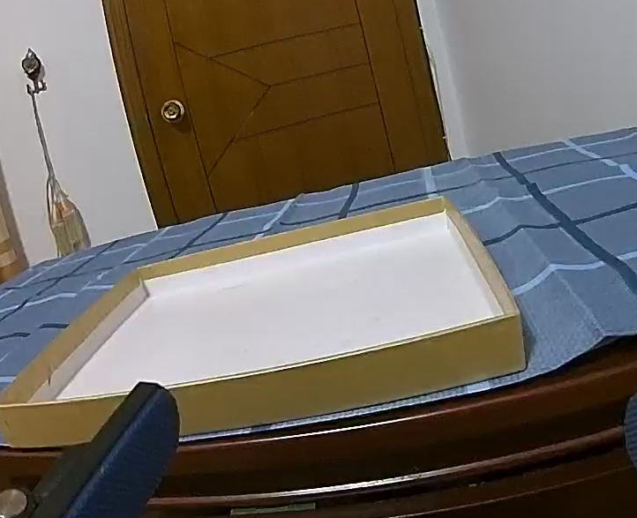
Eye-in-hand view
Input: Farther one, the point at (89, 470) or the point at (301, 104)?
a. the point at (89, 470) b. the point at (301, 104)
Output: b.
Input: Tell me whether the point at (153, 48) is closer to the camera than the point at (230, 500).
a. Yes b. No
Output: b.
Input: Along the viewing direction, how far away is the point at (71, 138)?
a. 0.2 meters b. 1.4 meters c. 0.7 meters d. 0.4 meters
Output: b.
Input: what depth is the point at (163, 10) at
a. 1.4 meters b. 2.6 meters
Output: a.
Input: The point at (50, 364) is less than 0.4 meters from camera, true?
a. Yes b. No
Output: a.
